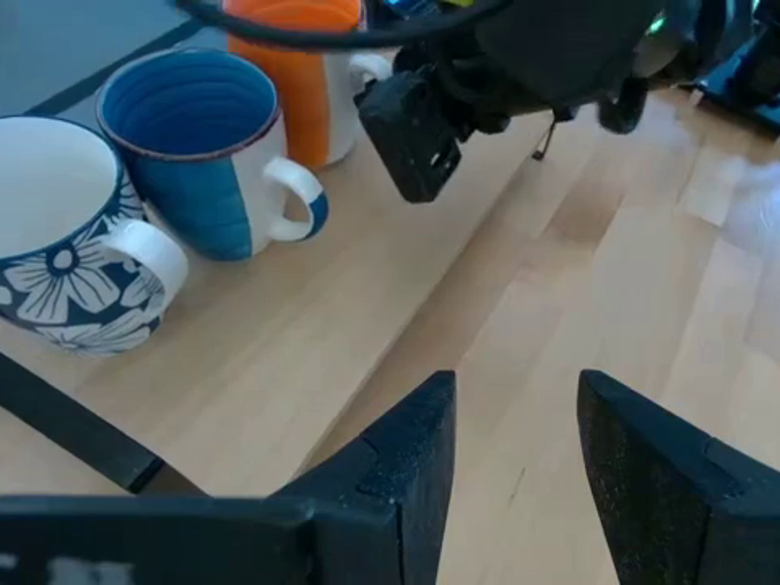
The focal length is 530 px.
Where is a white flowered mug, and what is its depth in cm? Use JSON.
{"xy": [59, 259], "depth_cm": 21.4}
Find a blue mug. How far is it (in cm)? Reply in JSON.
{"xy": [189, 112], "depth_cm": 30.2}
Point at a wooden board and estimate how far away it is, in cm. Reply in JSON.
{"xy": [228, 395], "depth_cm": 29.3}
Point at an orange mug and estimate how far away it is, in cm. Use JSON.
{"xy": [319, 78], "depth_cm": 30.9}
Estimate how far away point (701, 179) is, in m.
0.532
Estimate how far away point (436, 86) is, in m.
0.245
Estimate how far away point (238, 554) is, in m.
0.036
